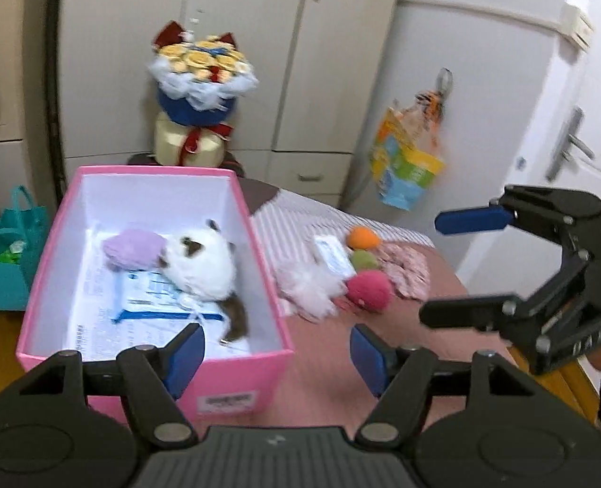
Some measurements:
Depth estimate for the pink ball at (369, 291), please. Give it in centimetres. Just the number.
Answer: 45.5
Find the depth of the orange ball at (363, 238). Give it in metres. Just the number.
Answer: 0.553
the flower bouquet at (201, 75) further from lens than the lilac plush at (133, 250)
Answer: yep
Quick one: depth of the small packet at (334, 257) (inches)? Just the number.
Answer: 19.7
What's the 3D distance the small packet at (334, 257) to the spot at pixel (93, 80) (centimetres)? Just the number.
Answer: 83.8
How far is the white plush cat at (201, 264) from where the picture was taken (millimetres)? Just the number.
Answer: 352
